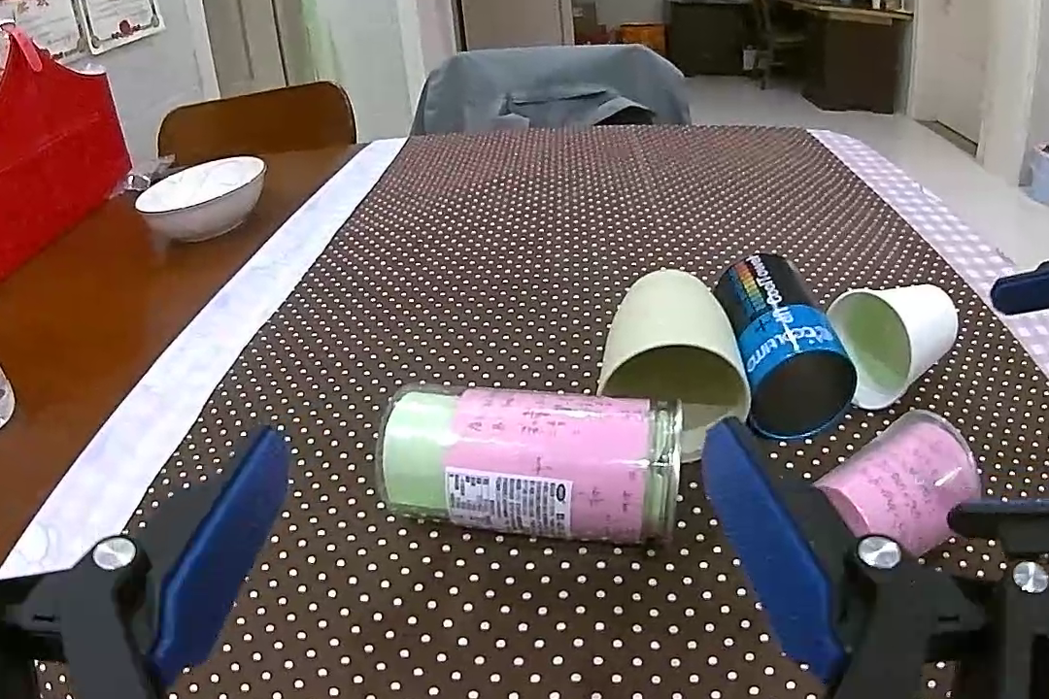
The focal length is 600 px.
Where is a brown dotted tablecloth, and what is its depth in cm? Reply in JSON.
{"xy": [490, 670], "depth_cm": 20.7}
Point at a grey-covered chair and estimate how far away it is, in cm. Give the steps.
Position in the image: (552, 85)
Edges: (420, 93), (686, 83)
Span in the image = √((686 − 420)² + (93 − 83)²) = 266 px
Actual span ≈ 49.6 cm
Distance = focal length × actual span ÷ span in the image = 600 × 49.6 ÷ 266 = 111.9 cm
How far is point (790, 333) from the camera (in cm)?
28.9
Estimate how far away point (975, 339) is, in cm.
33.8
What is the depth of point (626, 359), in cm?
28.2
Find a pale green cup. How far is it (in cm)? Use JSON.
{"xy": [672, 344], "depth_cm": 27.2}
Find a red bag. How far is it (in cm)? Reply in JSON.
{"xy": [20, 166], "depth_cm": 65.1}
